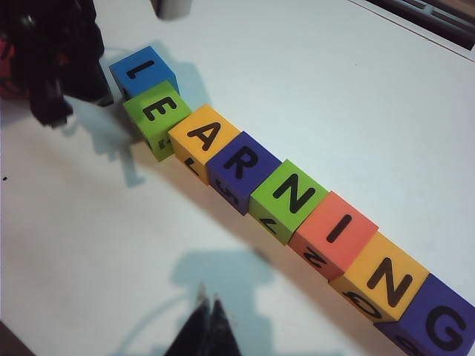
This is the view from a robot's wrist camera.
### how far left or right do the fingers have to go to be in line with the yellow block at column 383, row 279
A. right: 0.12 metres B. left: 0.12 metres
A.

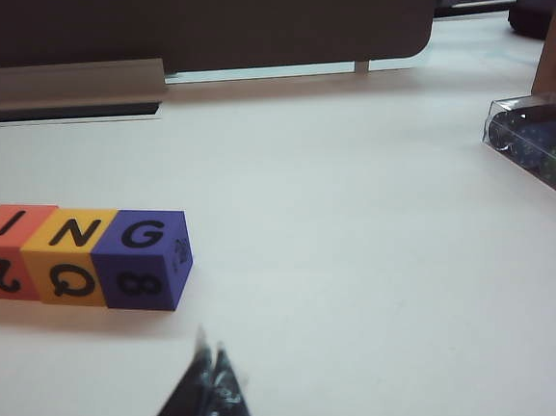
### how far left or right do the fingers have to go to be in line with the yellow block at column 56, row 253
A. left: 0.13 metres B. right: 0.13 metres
A.

